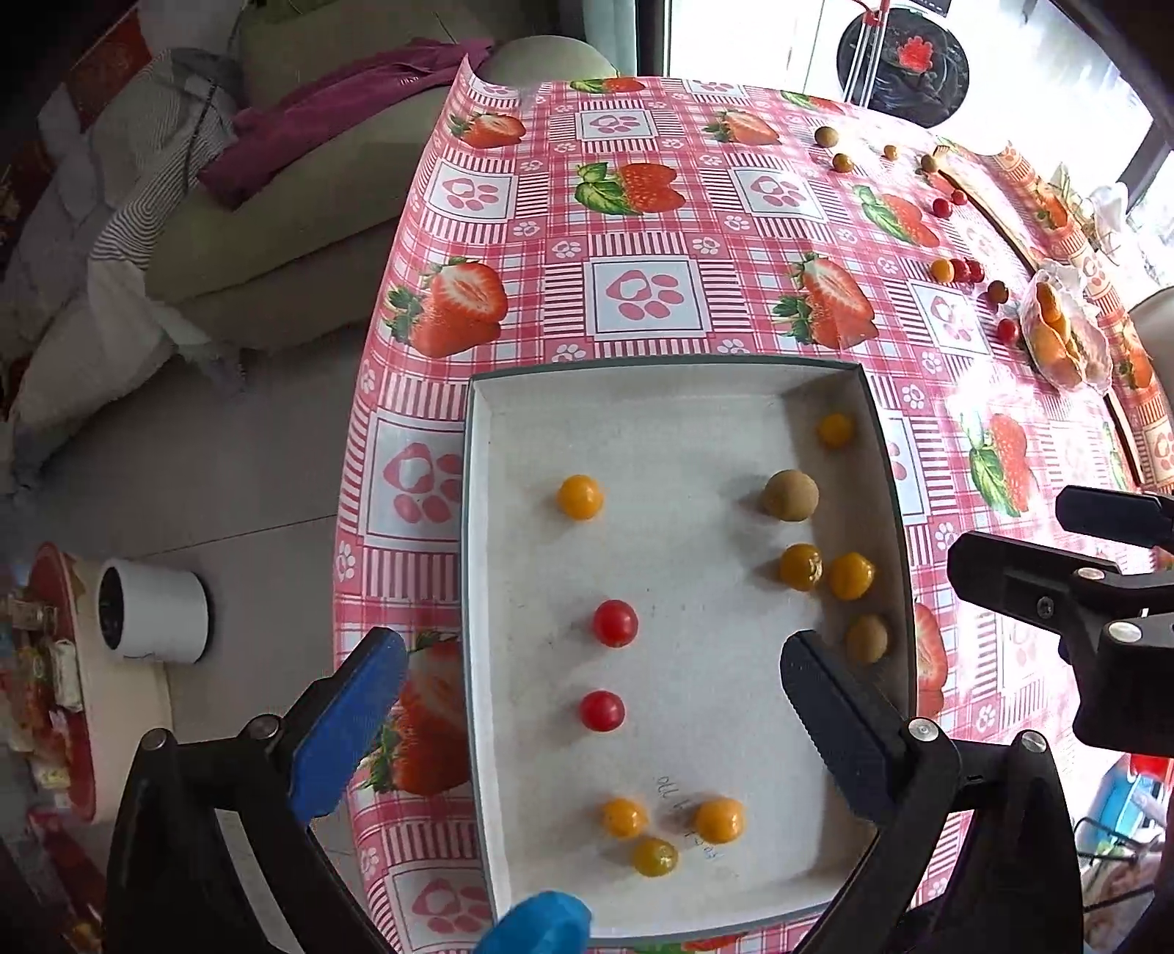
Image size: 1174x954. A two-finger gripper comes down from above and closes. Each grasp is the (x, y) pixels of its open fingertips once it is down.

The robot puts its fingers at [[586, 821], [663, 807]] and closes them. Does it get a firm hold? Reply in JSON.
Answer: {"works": true}

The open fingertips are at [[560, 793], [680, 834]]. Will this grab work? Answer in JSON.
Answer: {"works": false, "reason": "blocked"}

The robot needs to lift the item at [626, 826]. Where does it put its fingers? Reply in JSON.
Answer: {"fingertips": [[581, 813], [666, 809]]}

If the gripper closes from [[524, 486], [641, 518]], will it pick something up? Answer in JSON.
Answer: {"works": true}

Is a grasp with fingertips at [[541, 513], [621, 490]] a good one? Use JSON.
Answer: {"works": true}

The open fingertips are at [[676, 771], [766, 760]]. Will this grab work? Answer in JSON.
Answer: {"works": false, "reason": "misses"}

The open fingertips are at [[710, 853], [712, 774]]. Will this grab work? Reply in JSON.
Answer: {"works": true}

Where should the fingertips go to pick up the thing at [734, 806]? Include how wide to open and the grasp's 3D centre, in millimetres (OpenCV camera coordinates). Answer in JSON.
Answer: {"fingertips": [[673, 818], [759, 810]], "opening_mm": 44, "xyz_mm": [62, 155, 178]}

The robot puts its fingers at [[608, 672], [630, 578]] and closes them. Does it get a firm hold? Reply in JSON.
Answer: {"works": true}

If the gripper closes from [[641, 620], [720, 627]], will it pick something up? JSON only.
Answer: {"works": false, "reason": "finger_hits_object"}

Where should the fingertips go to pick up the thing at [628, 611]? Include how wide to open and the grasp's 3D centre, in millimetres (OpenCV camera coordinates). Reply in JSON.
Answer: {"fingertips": [[578, 648], [652, 600]], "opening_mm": 42, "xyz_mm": [12, 58, 208]}

